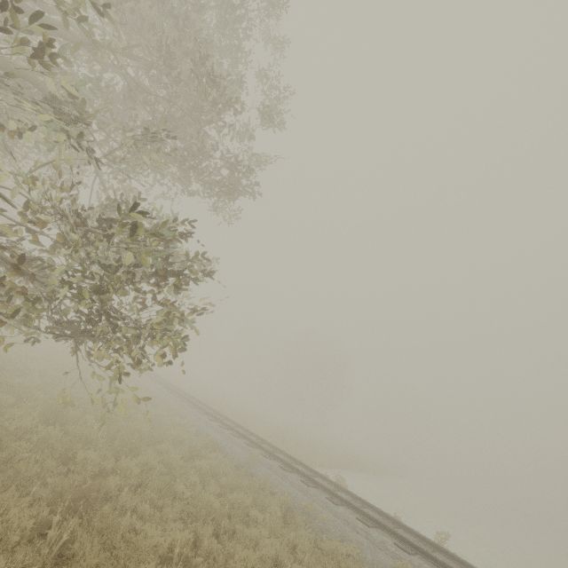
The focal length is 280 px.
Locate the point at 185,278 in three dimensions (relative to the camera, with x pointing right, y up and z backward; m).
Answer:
(-2.05, 0.12, -5.93)

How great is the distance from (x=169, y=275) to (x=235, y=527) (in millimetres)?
5929

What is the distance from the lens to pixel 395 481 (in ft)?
95.8

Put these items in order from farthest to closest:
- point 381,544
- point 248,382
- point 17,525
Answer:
point 248,382 → point 381,544 → point 17,525

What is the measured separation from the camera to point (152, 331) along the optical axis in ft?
17.2

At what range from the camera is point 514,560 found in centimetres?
1791

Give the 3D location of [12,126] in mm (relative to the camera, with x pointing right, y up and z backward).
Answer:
(-3308, 1922, -3465)

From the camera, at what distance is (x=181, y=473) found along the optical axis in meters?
7.75

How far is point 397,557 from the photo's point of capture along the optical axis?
24.5ft

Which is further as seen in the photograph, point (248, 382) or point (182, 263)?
point (248, 382)

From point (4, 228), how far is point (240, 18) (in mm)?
8970

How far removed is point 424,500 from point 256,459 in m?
25.9

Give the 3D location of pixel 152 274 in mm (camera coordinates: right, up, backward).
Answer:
(-2505, 177, -5398)

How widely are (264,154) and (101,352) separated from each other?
333 inches

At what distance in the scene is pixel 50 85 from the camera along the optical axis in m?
3.59

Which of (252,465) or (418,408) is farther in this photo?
(418,408)

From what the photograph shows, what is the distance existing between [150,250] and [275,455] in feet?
38.9

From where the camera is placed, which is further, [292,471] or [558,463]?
[558,463]

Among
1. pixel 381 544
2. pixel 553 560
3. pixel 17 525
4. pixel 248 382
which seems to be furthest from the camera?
pixel 248 382

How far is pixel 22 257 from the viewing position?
168 inches
